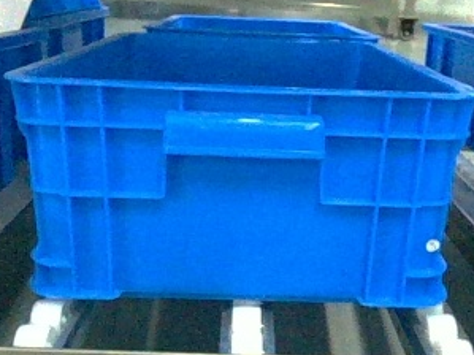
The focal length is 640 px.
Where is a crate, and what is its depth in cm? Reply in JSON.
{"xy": [206, 165], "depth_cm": 42.8}
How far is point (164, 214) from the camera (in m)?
0.443
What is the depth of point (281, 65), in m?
0.823
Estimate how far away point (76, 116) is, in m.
0.411
